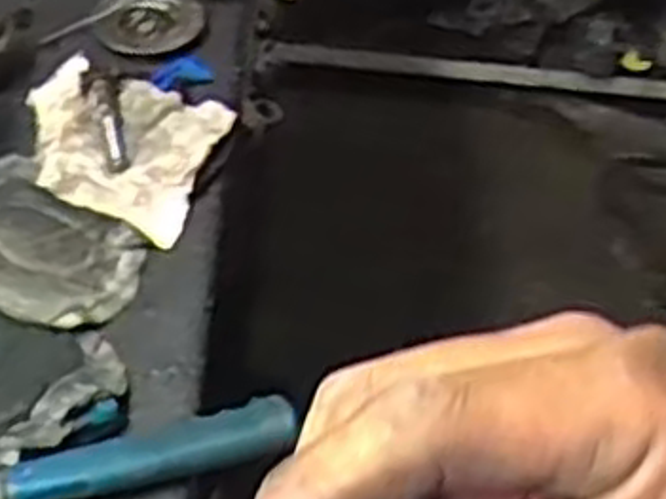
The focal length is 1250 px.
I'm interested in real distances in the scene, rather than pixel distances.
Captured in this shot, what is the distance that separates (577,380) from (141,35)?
2.929ft

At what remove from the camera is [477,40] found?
252.4 centimetres

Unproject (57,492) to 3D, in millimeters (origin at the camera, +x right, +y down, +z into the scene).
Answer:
(-155, 137, 694)

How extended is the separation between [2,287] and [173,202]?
14.9 cm

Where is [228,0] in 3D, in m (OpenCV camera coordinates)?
(-0.094, -0.223, 1.109)

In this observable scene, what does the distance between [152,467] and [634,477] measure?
1.711 ft

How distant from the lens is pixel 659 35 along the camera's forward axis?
2.540 meters

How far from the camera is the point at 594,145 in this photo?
261.2 cm

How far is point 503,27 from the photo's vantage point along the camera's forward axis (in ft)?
8.202

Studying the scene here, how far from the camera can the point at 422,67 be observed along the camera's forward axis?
99.84 inches

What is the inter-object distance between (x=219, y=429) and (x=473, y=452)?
20.98 inches

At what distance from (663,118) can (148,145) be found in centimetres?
182.8

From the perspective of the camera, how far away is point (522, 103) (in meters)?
2.589

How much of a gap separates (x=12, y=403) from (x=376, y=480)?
1.862ft

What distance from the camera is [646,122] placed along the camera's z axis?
2.588 m

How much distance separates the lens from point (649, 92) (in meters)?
2.573

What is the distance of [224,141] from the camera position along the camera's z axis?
96.6cm

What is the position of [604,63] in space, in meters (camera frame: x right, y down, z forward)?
(0.550, -0.379, 2.576)
